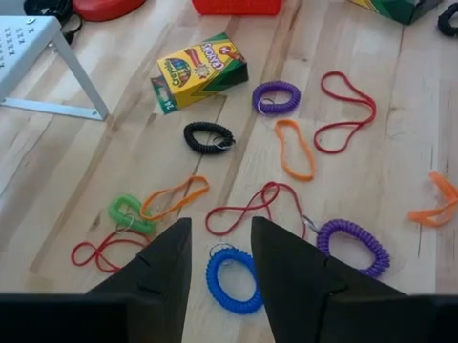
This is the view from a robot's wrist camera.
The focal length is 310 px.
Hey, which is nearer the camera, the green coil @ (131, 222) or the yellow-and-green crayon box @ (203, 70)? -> The green coil
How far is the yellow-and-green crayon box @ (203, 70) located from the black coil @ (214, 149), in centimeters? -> 10.6 cm
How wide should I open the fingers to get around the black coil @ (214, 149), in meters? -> 0.055 m
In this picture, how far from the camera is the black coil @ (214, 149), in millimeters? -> 337 mm
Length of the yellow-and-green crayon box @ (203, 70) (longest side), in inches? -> 4.7 in
